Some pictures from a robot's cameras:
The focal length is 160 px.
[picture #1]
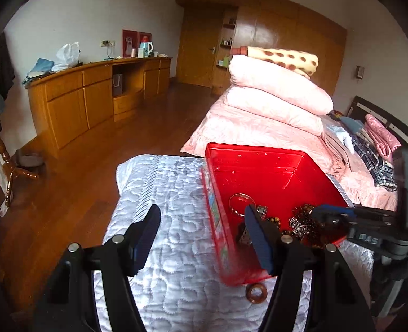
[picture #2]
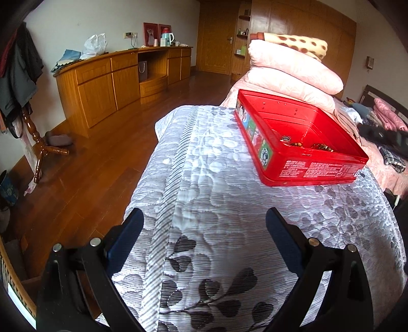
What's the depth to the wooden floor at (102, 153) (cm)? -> 99.9
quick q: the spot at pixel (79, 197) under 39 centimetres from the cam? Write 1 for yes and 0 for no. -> 0
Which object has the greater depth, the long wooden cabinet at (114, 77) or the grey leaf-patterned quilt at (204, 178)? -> long wooden cabinet
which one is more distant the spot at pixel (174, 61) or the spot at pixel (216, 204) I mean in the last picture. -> spot at pixel (174, 61)
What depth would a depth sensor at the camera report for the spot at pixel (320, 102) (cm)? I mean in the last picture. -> 74.6
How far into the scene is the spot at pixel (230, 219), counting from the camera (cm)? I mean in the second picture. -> 16.6
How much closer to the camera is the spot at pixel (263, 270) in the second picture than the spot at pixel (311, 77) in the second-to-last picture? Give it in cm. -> 231.2
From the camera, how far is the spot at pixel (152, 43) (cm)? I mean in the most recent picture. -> 180.3
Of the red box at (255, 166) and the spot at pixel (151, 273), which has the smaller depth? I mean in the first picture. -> spot at pixel (151, 273)
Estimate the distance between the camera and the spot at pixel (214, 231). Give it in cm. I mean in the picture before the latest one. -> 21.6
